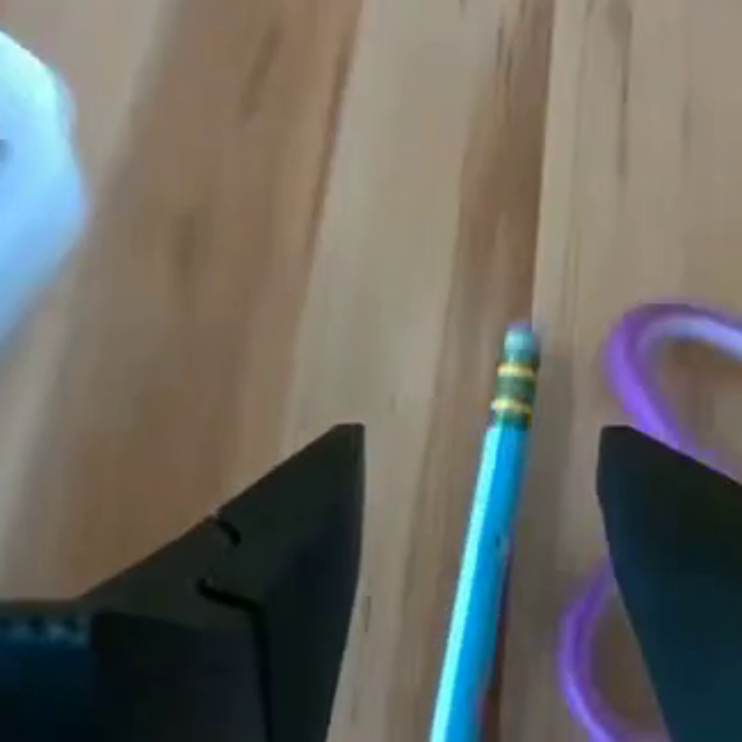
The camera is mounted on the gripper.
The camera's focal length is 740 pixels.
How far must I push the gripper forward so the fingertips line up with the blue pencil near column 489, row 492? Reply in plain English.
That'd be 1.6 centimetres.
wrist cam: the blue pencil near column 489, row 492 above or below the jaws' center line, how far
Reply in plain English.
Estimate: 1.4 centimetres down.
